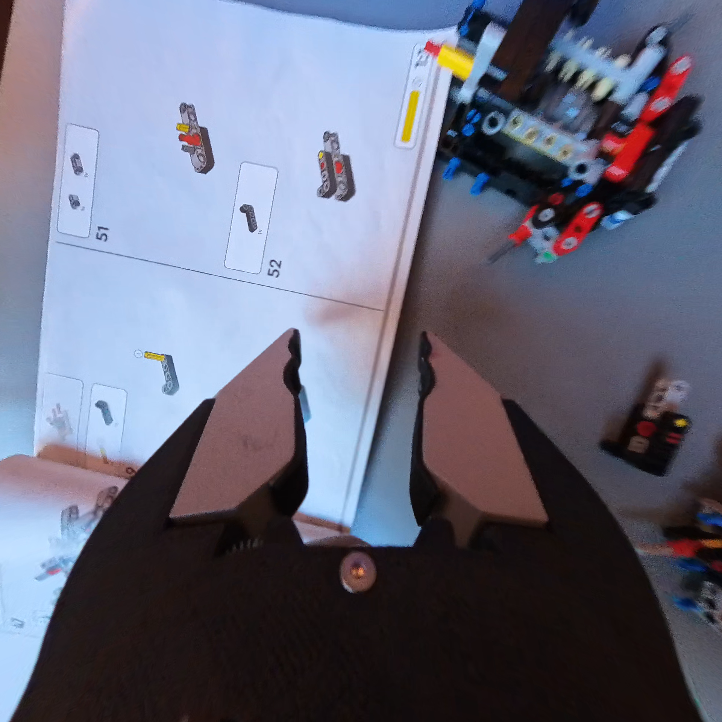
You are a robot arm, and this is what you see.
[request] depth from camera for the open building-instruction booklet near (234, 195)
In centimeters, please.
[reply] Depth: 15.9 cm.
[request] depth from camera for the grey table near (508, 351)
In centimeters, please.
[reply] Depth: 16.5 cm.
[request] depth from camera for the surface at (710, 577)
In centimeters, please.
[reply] Depth: 15.9 cm.
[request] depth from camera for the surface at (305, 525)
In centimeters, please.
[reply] Depth: 17.1 cm.
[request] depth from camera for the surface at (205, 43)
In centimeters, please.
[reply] Depth: 15.2 cm.
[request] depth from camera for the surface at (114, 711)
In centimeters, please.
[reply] Depth: 3.7 cm.
